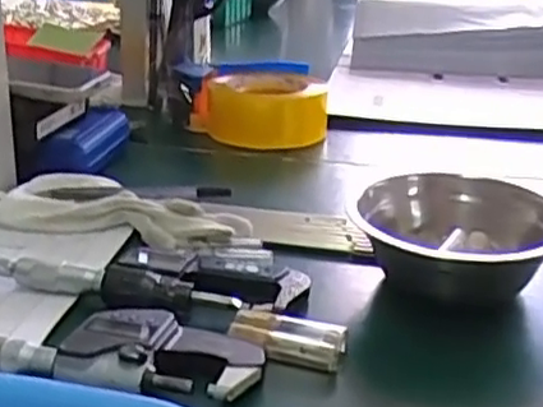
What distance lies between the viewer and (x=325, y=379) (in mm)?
400

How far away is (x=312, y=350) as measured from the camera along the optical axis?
1.318ft

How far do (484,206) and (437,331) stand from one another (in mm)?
110

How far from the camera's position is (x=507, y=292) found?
0.453 meters

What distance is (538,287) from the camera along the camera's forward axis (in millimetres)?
467

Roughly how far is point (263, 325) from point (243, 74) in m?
0.371

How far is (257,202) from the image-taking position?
0.576 meters

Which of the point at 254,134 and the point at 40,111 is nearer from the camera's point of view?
the point at 40,111

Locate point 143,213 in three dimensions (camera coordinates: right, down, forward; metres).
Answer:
(-0.083, 0.007, 0.520)

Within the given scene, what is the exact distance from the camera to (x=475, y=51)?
96.4cm

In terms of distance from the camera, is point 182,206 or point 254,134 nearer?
point 182,206

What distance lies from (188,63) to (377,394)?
0.423 m

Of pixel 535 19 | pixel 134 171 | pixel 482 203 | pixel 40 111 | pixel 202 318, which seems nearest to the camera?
pixel 202 318

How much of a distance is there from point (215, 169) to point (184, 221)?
0.568 ft

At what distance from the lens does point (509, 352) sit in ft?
1.428

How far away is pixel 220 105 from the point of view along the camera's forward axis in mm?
708

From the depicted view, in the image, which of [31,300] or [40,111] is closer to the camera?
[31,300]

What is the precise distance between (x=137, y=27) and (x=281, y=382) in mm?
477

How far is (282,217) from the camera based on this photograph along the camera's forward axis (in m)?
0.547

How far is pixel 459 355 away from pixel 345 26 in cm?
107.2

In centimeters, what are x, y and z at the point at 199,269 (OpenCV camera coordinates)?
(-4.2, 3.9, 46.8)

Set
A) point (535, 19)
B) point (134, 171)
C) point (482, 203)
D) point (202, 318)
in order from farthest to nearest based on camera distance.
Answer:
point (535, 19)
point (134, 171)
point (482, 203)
point (202, 318)

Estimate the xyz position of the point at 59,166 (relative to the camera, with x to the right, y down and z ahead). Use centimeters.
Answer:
(-15.6, -2.7, 58.1)
